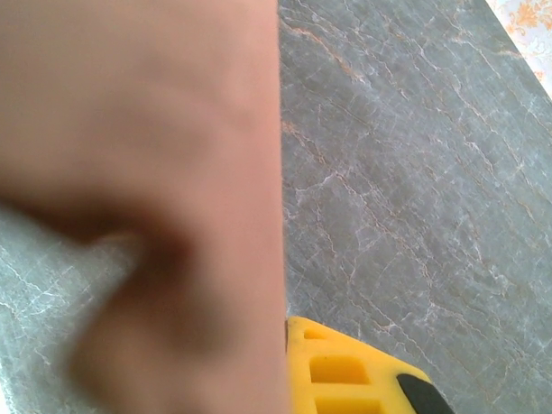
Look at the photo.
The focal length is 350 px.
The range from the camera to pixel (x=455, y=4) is 43.0 cm.
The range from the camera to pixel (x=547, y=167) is 39.0 cm.
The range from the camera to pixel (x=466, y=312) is 31.5 cm.
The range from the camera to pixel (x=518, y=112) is 40.4 cm.
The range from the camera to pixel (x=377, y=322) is 29.3 cm.
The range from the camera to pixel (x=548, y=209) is 37.3 cm.
